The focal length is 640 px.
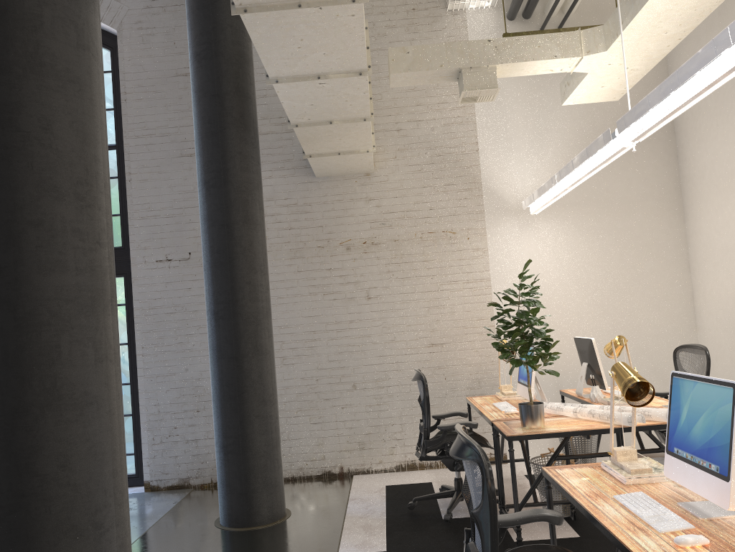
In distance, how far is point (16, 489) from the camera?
1.88 meters

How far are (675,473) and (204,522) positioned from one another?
3.88m

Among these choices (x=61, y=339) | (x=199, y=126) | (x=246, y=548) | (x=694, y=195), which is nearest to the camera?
(x=61, y=339)

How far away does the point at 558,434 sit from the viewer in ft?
12.7

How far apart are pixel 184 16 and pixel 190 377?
146 inches

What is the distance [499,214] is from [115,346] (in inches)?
191

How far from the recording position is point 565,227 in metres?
6.39

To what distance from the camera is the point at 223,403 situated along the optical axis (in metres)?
4.98

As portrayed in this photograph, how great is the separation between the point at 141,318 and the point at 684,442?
17.5 feet

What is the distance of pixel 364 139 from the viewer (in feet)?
17.2

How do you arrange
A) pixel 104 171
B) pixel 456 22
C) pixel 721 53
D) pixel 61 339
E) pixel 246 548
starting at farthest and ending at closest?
1. pixel 456 22
2. pixel 246 548
3. pixel 721 53
4. pixel 104 171
5. pixel 61 339

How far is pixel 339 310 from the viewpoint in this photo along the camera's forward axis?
21.0 feet

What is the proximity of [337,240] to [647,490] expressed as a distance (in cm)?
430

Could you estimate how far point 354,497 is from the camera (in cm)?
552

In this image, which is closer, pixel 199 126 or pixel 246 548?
pixel 246 548

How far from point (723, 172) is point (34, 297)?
18.4 feet

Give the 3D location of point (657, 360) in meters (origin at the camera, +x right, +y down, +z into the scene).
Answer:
(2.86, 0.74, 6.29)

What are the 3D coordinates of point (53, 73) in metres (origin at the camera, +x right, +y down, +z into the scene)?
(-1.00, -0.68, 2.03)

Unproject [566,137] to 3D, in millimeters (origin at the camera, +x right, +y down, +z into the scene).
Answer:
(2014, -1496, 6434)

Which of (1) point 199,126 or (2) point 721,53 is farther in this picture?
(1) point 199,126

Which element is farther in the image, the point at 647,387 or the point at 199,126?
the point at 199,126

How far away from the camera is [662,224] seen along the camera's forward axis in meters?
6.36

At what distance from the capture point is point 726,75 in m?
2.64
